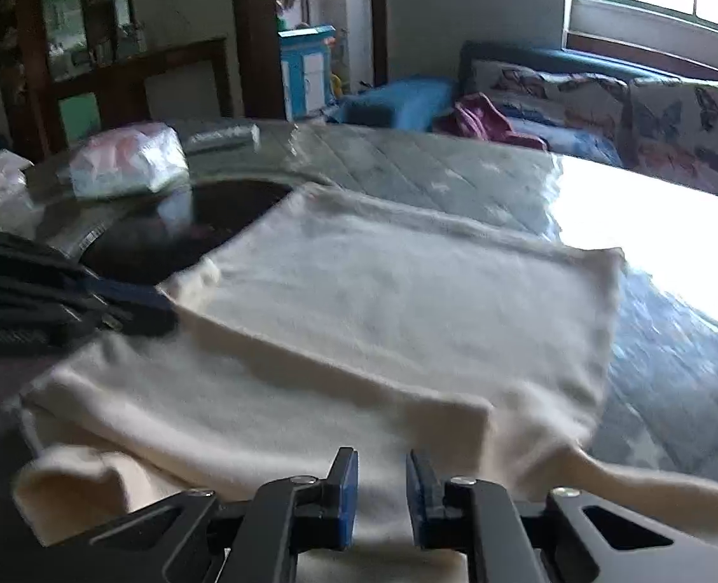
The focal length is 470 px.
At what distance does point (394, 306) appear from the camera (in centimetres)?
28.3

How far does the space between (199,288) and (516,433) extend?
223 mm

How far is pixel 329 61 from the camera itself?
11.371ft

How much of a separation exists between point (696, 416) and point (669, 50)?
248.6 centimetres

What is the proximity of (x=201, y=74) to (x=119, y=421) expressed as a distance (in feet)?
8.591

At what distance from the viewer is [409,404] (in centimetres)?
20.7

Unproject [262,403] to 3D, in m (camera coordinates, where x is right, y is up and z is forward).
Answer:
(-0.047, -0.054, 0.221)

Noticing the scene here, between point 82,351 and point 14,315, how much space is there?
0.105 m

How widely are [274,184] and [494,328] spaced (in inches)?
12.12

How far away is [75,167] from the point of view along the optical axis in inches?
19.00

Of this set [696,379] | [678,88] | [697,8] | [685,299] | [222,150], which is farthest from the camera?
[697,8]

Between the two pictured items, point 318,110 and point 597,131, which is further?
point 318,110

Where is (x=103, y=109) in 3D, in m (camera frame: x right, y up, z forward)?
(-1.679, 1.243, 2.629)

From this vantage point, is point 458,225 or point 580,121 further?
point 580,121

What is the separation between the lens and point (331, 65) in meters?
3.799

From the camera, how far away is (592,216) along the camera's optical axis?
1.291 ft

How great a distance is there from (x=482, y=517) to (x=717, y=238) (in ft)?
1.477

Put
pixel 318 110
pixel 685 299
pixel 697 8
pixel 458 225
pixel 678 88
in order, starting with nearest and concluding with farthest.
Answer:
pixel 685 299
pixel 458 225
pixel 678 88
pixel 697 8
pixel 318 110

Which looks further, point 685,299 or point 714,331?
point 685,299

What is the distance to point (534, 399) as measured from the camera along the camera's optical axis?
0.208 metres

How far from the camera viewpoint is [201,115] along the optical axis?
8.173 ft

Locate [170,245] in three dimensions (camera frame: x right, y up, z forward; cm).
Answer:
(-16.4, 4.3, 38.7)

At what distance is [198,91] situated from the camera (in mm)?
2413
